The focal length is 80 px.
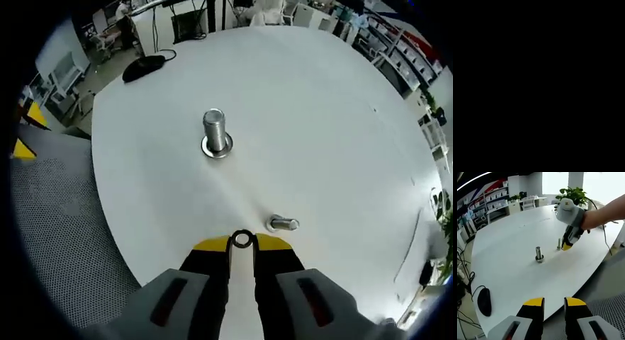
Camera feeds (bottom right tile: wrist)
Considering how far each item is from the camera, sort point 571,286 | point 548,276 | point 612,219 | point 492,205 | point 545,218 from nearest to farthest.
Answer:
1. point 612,219
2. point 571,286
3. point 548,276
4. point 545,218
5. point 492,205

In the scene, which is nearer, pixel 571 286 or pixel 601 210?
pixel 601 210

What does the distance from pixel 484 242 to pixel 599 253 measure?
82.1cm

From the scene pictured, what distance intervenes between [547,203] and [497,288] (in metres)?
3.869

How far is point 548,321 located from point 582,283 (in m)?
0.179

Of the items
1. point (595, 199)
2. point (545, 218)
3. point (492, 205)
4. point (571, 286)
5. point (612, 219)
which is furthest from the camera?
point (492, 205)

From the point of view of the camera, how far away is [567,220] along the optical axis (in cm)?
20.6

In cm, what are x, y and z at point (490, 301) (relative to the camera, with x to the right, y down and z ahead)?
(-20.4, 17.0, 24.2)

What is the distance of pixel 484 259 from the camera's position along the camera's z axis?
420 mm

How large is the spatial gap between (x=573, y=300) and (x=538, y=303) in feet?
0.143

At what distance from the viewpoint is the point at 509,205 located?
8.812ft

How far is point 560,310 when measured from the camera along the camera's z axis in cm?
21.2

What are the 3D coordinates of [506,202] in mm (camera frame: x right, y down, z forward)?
(-1569, -2305, 2782)

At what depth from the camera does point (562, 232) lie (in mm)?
514

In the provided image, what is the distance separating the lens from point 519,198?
10.327 ft

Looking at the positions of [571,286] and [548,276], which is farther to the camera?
[548,276]

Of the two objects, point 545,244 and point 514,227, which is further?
point 514,227

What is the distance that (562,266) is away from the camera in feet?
1.061

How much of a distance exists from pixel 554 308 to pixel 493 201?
595.7cm

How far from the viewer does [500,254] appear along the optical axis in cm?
42.6

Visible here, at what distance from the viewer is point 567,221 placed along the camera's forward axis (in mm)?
208

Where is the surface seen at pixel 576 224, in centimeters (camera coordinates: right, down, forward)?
(10.1, -9.3, 21.5)

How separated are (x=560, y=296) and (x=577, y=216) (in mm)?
252
